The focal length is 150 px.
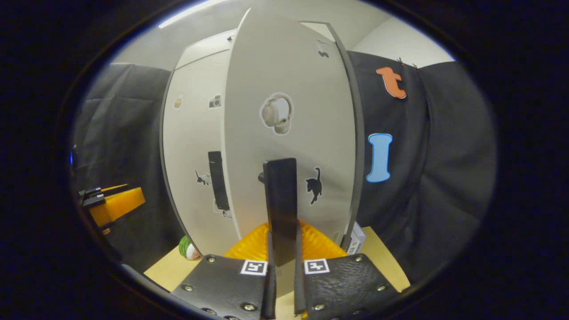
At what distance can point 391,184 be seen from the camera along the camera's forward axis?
0.600m

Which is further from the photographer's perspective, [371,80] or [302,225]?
[371,80]

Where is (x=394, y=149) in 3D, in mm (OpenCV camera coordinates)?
(552, -83, 567)

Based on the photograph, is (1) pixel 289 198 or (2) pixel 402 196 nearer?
(1) pixel 289 198

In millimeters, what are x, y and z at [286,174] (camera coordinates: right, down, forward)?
(1, 10, 115)

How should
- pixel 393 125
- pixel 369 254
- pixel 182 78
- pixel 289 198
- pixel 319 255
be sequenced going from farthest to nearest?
pixel 393 125 → pixel 369 254 → pixel 182 78 → pixel 289 198 → pixel 319 255

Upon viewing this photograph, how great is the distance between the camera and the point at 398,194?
1.984ft

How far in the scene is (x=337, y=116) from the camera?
0.172m

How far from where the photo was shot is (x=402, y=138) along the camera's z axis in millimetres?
544

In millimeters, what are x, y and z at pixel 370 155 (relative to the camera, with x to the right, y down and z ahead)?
(414, -43, 599)

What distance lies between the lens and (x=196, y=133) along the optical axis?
0.560ft

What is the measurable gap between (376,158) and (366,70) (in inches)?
22.12

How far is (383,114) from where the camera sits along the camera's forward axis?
0.547m

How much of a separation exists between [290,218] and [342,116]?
0.521 ft

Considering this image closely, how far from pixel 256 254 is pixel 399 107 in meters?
0.865

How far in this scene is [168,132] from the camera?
0.543ft

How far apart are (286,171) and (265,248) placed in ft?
0.236

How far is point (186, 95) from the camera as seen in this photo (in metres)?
0.156

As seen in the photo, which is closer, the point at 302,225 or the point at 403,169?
the point at 302,225

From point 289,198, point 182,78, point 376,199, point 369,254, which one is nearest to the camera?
point 289,198

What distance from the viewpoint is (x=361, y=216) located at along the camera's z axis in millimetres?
674

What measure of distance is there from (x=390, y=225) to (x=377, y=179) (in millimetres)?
441

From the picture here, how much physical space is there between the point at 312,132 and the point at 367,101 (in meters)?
0.626
